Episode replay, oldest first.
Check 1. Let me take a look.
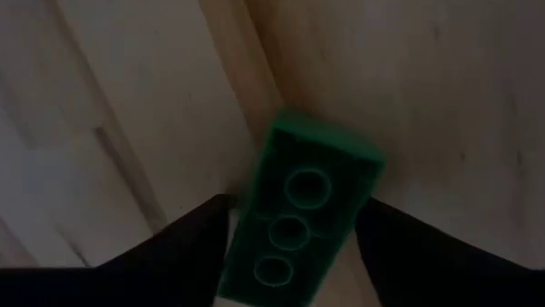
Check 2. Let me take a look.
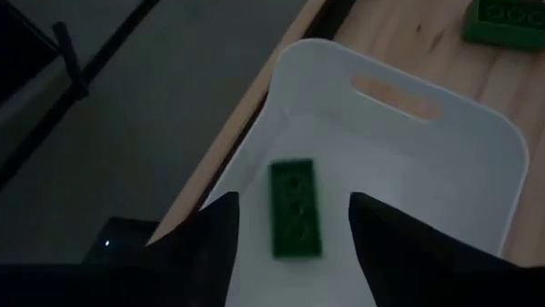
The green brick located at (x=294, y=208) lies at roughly 18.5 cm from the camera.
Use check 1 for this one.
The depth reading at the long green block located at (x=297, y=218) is 8.9 cm.
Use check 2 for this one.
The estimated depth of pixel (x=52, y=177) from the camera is 114.4 cm.
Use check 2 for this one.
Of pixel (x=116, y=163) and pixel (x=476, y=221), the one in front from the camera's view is pixel (x=476, y=221).
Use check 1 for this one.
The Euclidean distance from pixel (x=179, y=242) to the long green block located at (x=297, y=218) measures 3.6 cm.
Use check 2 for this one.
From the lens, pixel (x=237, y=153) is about 17.4 cm away.
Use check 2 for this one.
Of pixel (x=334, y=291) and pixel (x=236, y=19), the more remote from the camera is pixel (x=236, y=19).
